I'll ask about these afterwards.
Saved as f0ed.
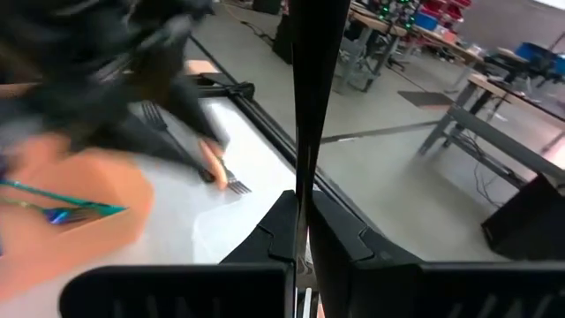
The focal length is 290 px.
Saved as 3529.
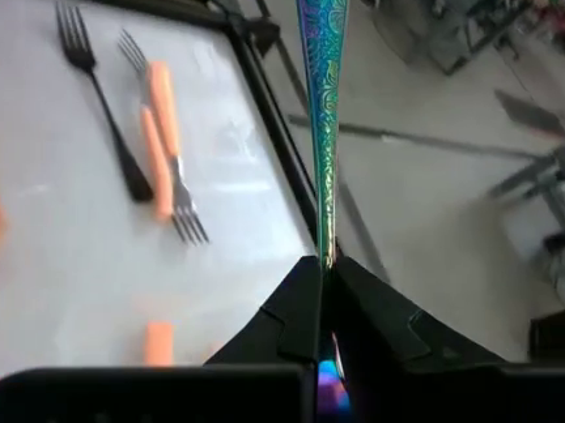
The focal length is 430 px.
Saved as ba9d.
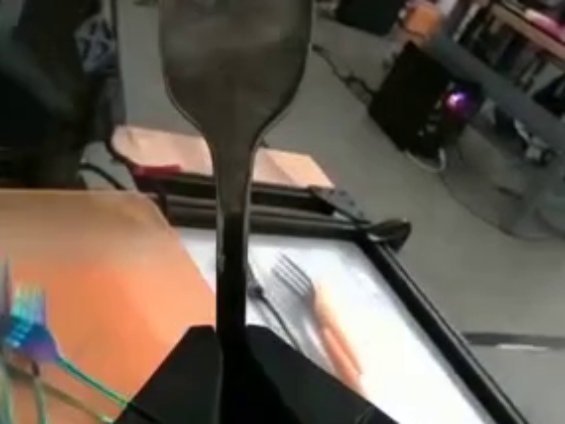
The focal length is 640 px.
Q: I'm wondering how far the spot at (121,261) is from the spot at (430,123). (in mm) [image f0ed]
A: approx 3976 millimetres
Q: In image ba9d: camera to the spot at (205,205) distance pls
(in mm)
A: Maybe 648 millimetres.
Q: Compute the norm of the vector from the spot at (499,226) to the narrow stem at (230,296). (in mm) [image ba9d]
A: Approximately 3570 millimetres.
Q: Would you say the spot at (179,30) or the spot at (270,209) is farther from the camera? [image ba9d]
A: the spot at (270,209)
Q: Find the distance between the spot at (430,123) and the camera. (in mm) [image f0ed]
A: Estimated at 3657 millimetres.
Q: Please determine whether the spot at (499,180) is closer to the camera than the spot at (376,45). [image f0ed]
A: Yes.
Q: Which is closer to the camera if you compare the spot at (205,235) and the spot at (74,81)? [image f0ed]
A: The spot at (74,81) is the nearer one.
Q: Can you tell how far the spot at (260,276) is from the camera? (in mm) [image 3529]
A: Roughly 379 millimetres from the viewpoint.
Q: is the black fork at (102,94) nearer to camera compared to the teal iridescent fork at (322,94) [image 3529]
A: No.
